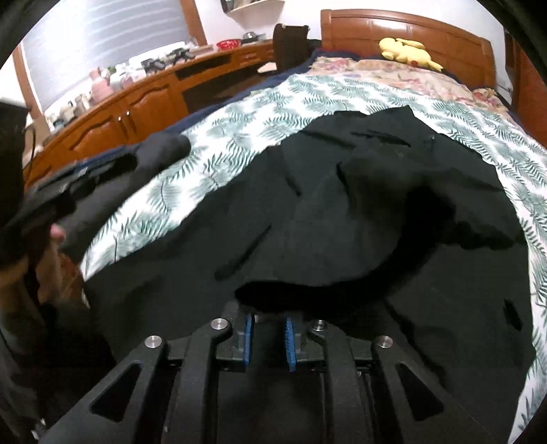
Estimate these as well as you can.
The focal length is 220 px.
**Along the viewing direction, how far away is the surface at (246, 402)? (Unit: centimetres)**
11.2 centimetres

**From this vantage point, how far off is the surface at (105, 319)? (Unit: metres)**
0.152 metres

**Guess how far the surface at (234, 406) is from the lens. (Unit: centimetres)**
11.0 centimetres

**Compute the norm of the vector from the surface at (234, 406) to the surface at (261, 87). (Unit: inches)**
42.0 inches

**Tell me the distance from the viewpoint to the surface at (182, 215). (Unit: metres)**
0.301 metres

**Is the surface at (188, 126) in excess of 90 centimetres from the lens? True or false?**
false

